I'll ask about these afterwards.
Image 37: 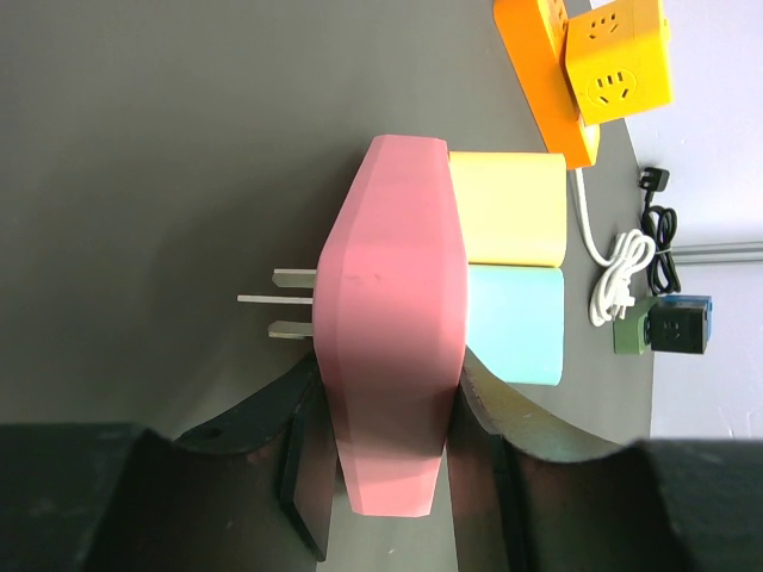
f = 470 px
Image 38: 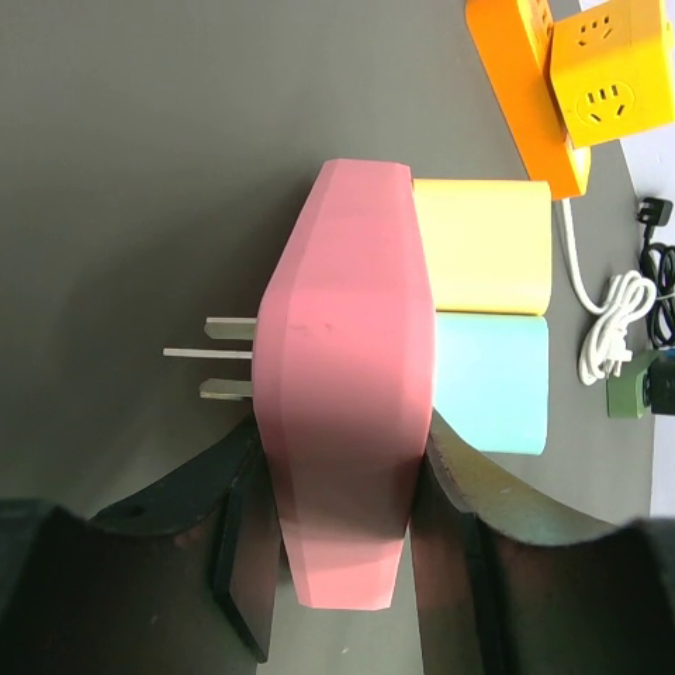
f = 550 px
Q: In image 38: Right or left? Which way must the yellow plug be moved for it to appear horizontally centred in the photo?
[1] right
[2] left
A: [2]
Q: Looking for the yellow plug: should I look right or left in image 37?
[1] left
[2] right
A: [2]
